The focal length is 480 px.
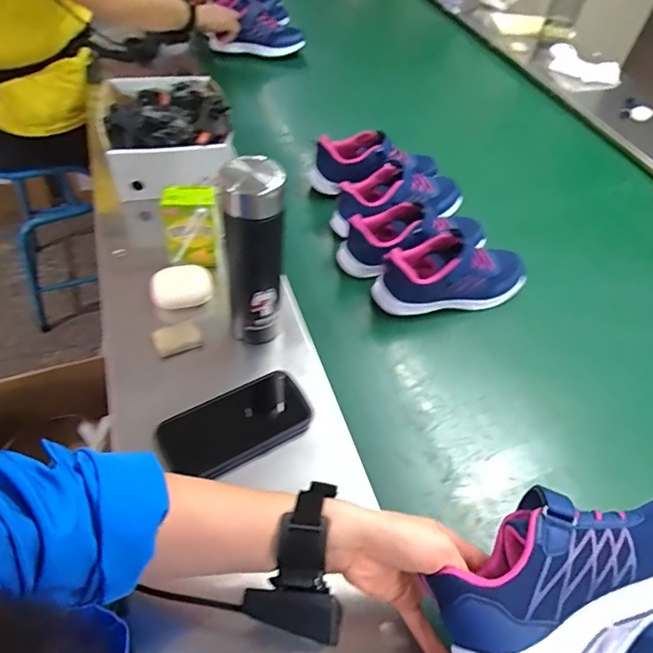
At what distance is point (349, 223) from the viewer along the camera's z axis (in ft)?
2.233

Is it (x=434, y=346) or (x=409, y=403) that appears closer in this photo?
(x=409, y=403)

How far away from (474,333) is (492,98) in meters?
1.220

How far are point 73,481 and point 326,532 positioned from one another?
0.573ft

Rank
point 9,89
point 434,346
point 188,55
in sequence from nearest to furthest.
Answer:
point 434,346, point 9,89, point 188,55

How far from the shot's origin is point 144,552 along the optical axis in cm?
32.7

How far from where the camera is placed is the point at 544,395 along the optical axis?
2.041 feet

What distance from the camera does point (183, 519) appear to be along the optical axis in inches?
13.74

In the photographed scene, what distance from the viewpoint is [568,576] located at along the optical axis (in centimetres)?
32.9

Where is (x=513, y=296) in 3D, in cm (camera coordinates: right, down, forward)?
(27.1, -4.3, 70.3)

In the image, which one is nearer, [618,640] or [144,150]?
[618,640]

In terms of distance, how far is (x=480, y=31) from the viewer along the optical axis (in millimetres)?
1320

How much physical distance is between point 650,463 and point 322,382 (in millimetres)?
410

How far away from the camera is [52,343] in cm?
141.5

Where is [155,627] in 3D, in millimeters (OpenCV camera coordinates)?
(-167, 294, 473)

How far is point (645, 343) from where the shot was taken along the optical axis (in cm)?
68.2

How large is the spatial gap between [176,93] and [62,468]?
2.238ft

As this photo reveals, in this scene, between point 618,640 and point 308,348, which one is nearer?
point 618,640

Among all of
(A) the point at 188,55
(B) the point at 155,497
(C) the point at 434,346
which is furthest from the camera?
(A) the point at 188,55

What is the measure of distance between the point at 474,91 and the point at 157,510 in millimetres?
1703

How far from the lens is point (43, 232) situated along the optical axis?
1.636 metres

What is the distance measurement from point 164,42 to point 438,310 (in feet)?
2.871

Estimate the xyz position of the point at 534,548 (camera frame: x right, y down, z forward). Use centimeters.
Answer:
(14.5, 15.5, 33.8)
